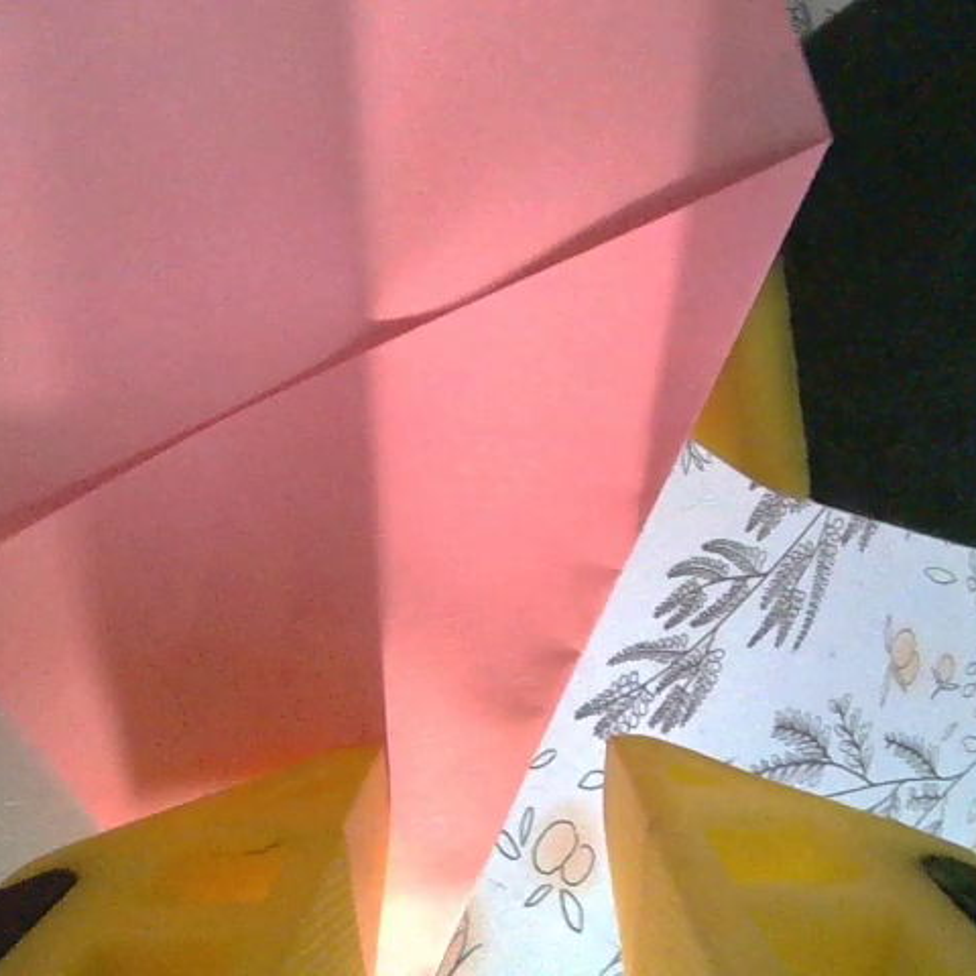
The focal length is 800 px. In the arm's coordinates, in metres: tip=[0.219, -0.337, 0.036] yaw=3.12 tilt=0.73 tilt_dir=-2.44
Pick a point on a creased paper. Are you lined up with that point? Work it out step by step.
Creased paper: at (334, 407)
Spot straight below the gripper: (451, 754)
Error right in the image ≈ -0.018 m
Error up in the image ≈ 0.044 m
Image right, in the arm's axes = (cos(yaw), sin(yaw)) = (cos(3.12), sin(3.12)) = (-1.000, 0.022)
Image up, in the arm's axes = (-sin(yaw), cos(yaw)) = (-0.022, -1.000)
Move = error right × image right + error up × image up = -0.018 × (-1.000, 0.022) + 0.044 × (-0.022, -1.000) = (0.017, -0.044) m
New position = tip + move = (0.219, -0.337) + (0.017, -0.044) = (0.236, -0.381) m
Length of the move = √(0.017² + (-0.044)²) = 0.047 m
Lined up (within 0.02 m)? 0.047 ≥ 0.02, so no
